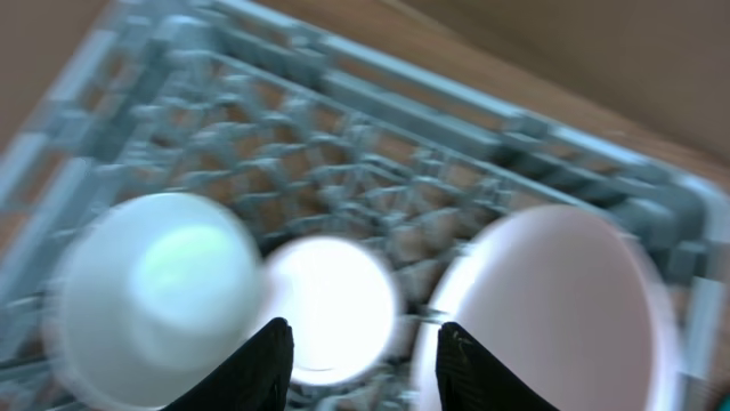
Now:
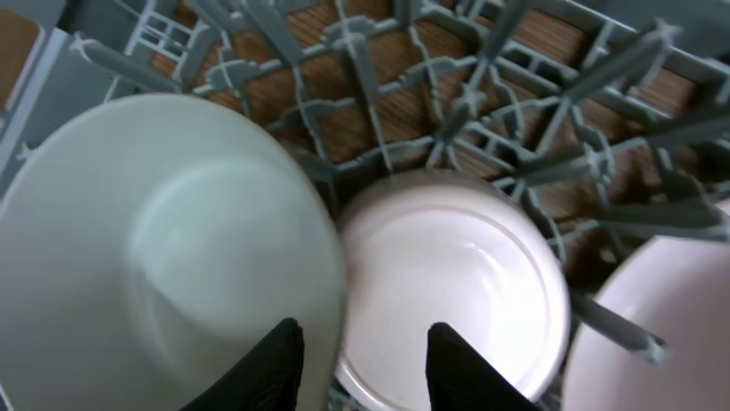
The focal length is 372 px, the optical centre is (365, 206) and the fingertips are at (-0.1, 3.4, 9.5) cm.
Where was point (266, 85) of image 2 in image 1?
[219, 185]
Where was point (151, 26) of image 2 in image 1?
[141, 151]
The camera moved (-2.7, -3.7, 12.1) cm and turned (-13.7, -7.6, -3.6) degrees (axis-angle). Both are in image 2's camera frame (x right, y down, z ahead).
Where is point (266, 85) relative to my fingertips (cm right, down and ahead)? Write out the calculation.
In image 1: (219, 185)
Lens distortion: small
Corrected for the turn = (219, 185) rotated by (13.7, 7.6, 3.6) degrees = (273, 88)
Parallax in x = 273 − 266 = 7 px, too small to triangulate
Depth by eye ≈ 23.9 cm
Right of the camera = (x − centre x) × depth / focal length = (266 − 365) × 23.9 / 372 = -6.4 cm
Down from the camera = (y − centre y) × depth / focal length = (85 − 206) × 23.9 / 372 = -7.8 cm
From the fingertips = (right, down, depth) − fingertips = (-6.4, -7.8, 23.9) − (-0.1, 3.4, 9.5) = (-6.3, -11.2, 14.4) cm
Between the fingers? no
